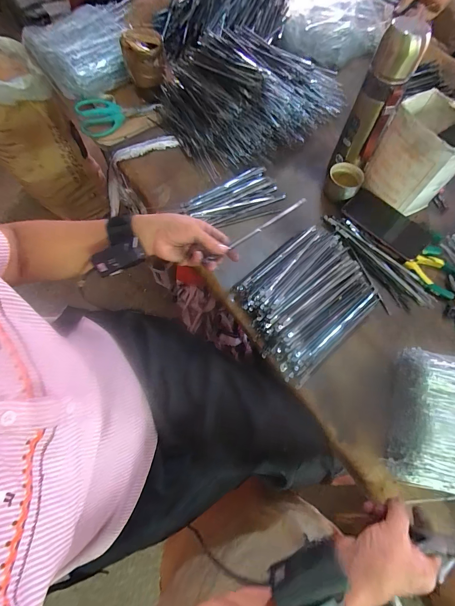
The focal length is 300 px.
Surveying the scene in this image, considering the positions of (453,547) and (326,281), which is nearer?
(453,547)

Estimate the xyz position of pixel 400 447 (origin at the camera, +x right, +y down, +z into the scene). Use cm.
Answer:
(22.2, 18.6, 38.0)

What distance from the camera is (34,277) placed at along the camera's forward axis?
0.426 metres

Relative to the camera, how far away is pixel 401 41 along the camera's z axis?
1.268 feet

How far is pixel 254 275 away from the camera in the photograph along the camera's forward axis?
0.492 metres

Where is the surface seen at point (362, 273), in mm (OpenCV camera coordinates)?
(231, -50, 507)

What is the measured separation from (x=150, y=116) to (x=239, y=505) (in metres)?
0.818

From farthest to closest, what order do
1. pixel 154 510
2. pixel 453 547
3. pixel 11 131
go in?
pixel 11 131
pixel 154 510
pixel 453 547

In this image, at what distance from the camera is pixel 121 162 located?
59.0cm

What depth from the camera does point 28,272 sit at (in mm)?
419

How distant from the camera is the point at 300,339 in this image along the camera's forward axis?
0.443 meters

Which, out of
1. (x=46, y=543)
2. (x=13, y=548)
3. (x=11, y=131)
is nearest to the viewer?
(x=13, y=548)

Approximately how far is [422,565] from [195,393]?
1.002 feet

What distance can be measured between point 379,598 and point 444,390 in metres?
0.229

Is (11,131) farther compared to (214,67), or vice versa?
(11,131)

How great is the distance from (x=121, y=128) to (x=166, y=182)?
0.565ft

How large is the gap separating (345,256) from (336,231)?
0.220ft

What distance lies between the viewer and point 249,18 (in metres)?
0.710

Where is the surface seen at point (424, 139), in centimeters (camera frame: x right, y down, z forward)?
(29.4, -24.5, 44.1)

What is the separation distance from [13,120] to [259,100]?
2.640 ft

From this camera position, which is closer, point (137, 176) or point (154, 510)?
point (154, 510)

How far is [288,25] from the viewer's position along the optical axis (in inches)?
28.28

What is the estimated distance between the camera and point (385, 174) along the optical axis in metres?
0.529
